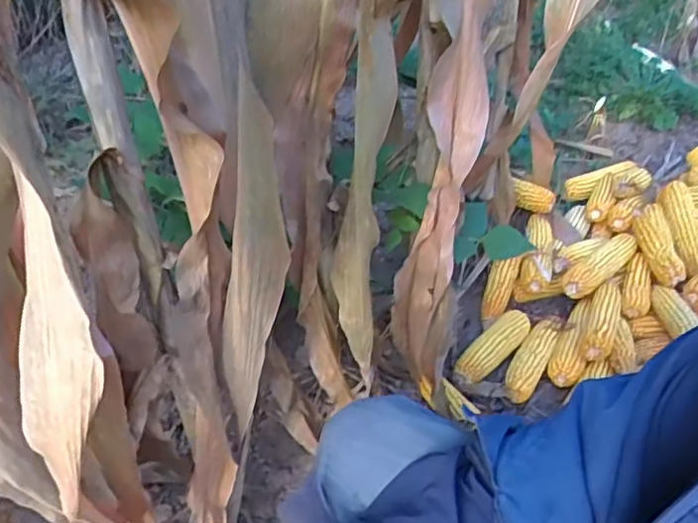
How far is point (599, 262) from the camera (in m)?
1.212
